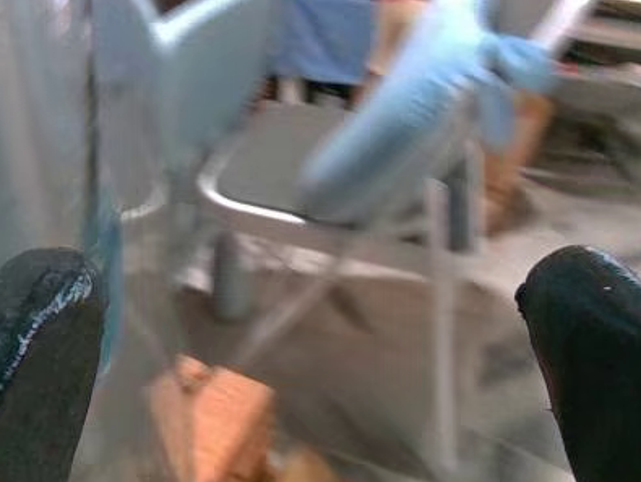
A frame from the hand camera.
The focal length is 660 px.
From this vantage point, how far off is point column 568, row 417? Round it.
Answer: About 4 in
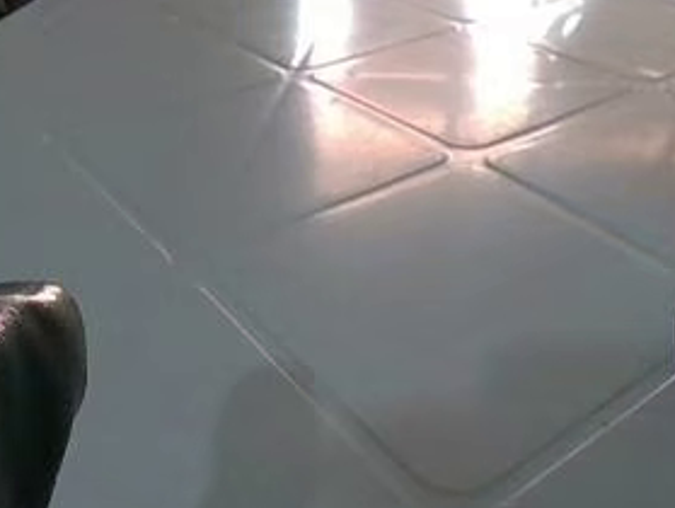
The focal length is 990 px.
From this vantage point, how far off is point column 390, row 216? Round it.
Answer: About 12 in
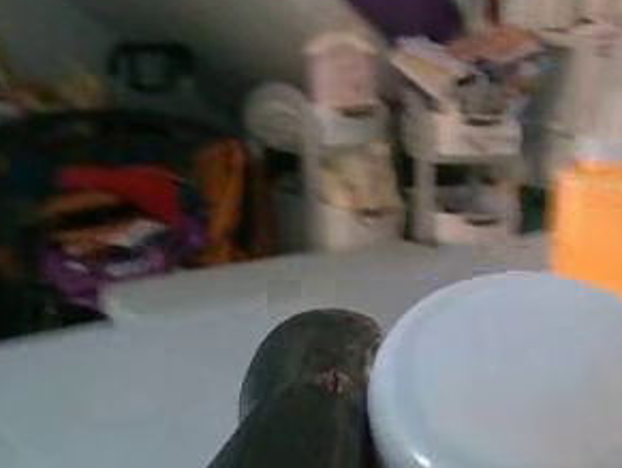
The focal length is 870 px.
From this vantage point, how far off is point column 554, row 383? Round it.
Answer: About 3 in
